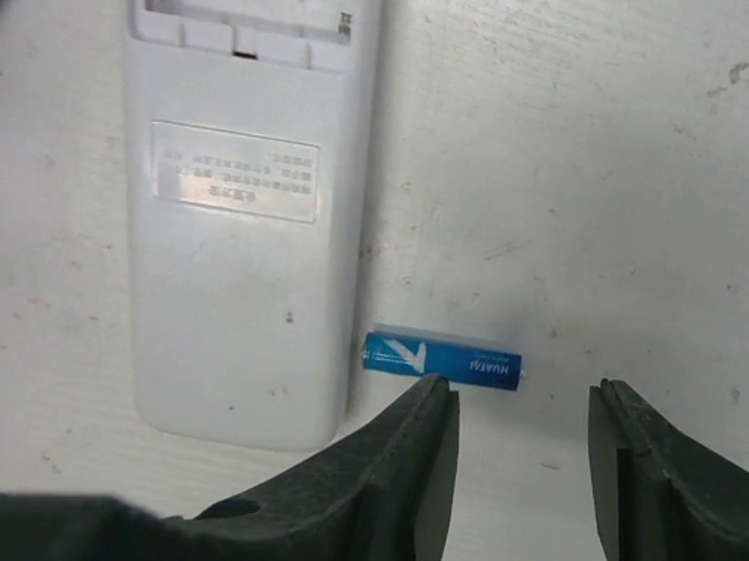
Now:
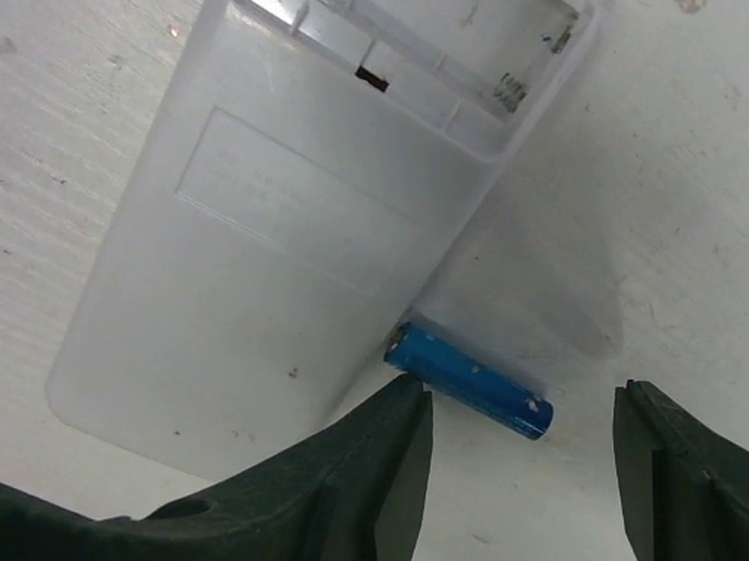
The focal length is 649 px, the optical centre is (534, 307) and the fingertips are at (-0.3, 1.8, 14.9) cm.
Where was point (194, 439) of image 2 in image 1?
[244, 410]
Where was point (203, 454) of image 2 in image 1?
[256, 425]
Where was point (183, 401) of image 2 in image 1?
[224, 376]
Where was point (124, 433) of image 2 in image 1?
[195, 423]
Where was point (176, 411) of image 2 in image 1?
[224, 388]
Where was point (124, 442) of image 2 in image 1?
[198, 432]
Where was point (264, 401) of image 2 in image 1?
[280, 353]
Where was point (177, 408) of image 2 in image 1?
[224, 384]
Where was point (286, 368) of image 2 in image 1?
[283, 315]
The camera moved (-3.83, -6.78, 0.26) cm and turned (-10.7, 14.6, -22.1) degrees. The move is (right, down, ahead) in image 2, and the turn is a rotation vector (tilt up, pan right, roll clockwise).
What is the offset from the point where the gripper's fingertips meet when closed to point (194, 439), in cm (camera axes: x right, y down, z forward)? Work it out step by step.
Match in image 1: (244, 410)
Lens distortion: small
Corrected for the turn = (244, 410) rotated by (10.7, -14.6, 22.1) degrees = (19, 125)
Shift in y = 125 - 439 = -314 px
Pixels from centre = 125 - 307 = -182 px
Depth = (focal length * move down - pixels from centre * move ahead) / shift = (649 * (-6.78) - (-182) * 0.26) / (-314) = (-4400.22 - (-47.32)) / (-314) = -4352.9 / (-314) = 13.9 cm
Right of the camera = (x - centre x) * depth / focal length = (194 - 534) * 13.9 / 649 = -7.3 cm
Down from the camera = (y - centre y) * depth / focal length = (439 - 307) * 13.9 / 649 = 2.8 cm
Offset = (right, down, depth) - fingertips = (-7.3, 2.8, 13.9) - (-0.3, 1.8, 14.9) = (-7.0, 1.0, -1.0) cm
Would the fingertips close on that exact spot? no
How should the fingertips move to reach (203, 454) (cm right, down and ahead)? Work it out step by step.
Match in image 1: (256, 425)
Lens distortion: small
Corrected for the turn = (256, 425) rotated by (10.7, -14.6, 22.1) degrees = (30, 147)
Shift in y = 147 - 454 = -307 px
Pixels from centre = 147 - 307 = -160 px
Depth = (focal length * move down - pixels from centre * move ahead) / shift = (649 * (-6.78) - (-160) * 0.26) / (-307) = (-4400.22 - (-41.6)) / (-307) = -4358.62 / (-307) = 14.2 cm
Right of the camera = (x - centre x) * depth / focal length = (203 - 534) * 14.2 / 649 = -7.2 cm
Down from the camera = (y - centre y) * depth / focal length = (454 - 307) * 14.2 / 649 = 3.2 cm
Offset = (right, down, depth) - fingertips = (-7.2, 3.2, 14.2) - (-0.3, 1.8, 14.9) = (-6.9, 1.4, -0.7) cm
Would the fingertips close on that exact spot? no
